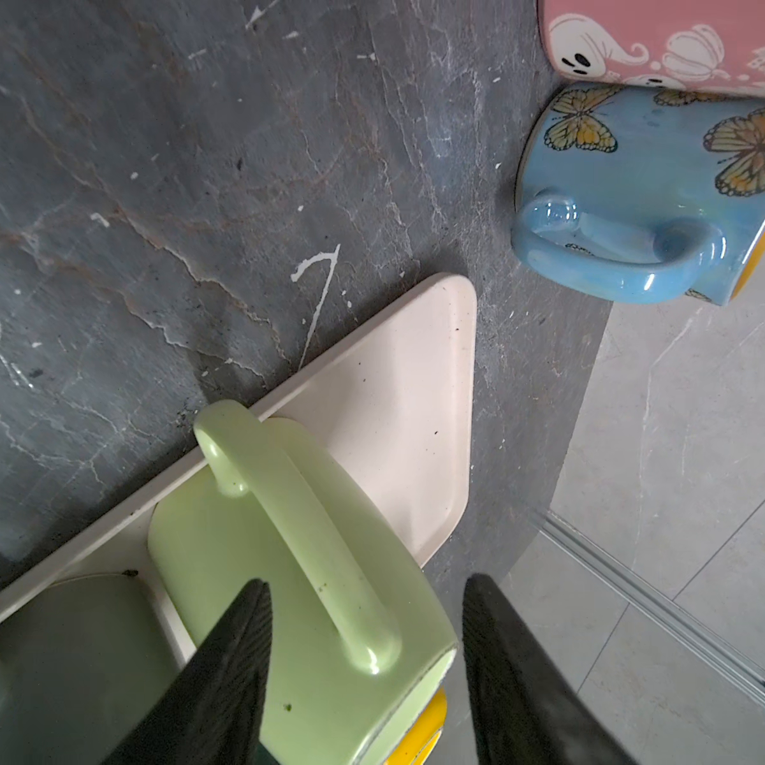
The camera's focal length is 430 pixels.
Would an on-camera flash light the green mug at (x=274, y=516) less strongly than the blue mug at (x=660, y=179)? No
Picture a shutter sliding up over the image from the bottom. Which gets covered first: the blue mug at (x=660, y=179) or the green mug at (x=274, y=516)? The green mug
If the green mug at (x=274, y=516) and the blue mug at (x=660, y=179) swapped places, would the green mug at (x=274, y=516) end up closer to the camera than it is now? No
